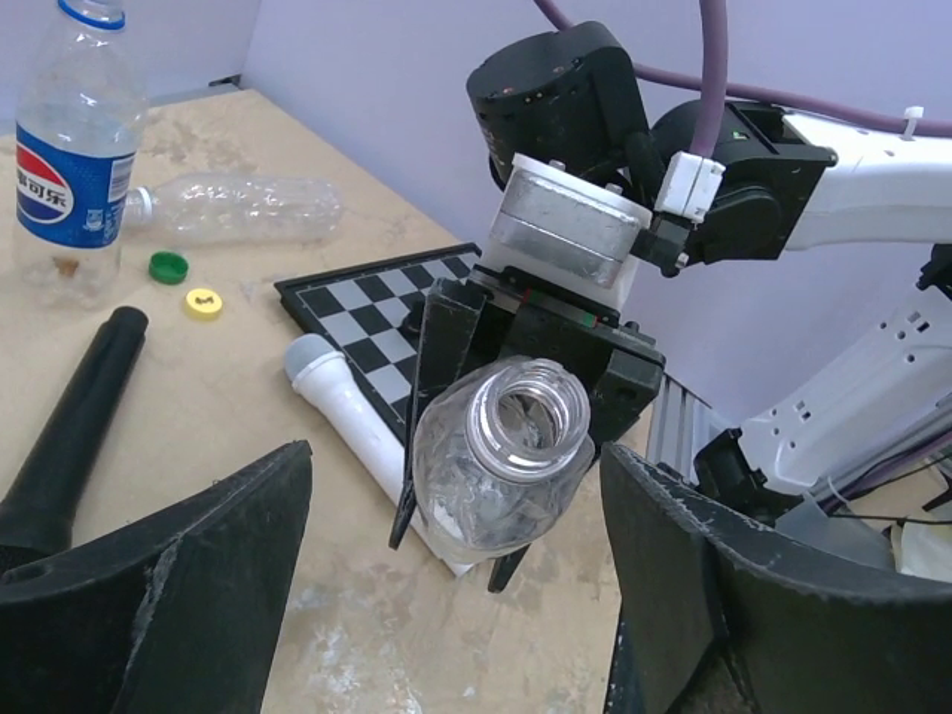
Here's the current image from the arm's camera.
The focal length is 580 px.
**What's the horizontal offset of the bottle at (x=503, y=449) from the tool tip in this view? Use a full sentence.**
Measured left/right from the fingertips, the bottle at (x=503, y=449) sits 0.013 meters right.

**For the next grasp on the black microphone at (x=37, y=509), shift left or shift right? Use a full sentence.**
Compared with the jaws, the black microphone at (x=37, y=509) is off to the left.

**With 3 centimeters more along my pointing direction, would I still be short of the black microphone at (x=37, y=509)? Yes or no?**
Yes.

